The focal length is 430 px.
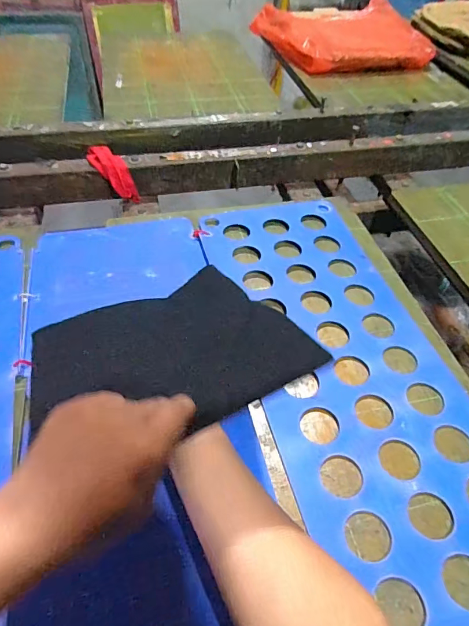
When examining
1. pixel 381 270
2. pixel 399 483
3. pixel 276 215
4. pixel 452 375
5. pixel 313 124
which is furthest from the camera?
pixel 313 124

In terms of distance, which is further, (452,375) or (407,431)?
(452,375)

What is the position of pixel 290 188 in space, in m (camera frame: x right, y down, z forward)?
(0.101, -0.226, 0.776)

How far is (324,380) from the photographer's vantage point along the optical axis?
472 mm

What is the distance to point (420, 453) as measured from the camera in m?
0.414

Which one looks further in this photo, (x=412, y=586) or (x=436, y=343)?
(x=436, y=343)

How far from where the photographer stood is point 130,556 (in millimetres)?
347

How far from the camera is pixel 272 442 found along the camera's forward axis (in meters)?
0.422

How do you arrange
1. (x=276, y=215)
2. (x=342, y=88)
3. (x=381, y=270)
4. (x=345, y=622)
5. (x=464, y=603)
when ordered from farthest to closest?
(x=342, y=88) → (x=276, y=215) → (x=381, y=270) → (x=464, y=603) → (x=345, y=622)

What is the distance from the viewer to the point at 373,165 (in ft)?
2.613

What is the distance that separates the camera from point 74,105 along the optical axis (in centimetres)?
218.7

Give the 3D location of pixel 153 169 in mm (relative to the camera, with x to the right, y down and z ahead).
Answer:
(-134, -237, 710)

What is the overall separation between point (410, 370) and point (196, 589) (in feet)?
1.029

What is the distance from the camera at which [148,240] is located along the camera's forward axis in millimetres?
611

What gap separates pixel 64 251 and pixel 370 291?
41.8cm

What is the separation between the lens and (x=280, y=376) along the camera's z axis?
471 mm

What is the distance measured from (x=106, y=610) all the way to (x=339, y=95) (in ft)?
3.417

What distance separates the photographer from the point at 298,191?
2.490 ft

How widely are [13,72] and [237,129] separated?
53.3 cm

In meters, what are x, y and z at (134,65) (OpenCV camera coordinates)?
(-0.246, -0.609, 1.061)

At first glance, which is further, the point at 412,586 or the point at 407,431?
the point at 407,431

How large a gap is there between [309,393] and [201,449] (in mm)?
170

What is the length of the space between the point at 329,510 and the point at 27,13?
2587mm
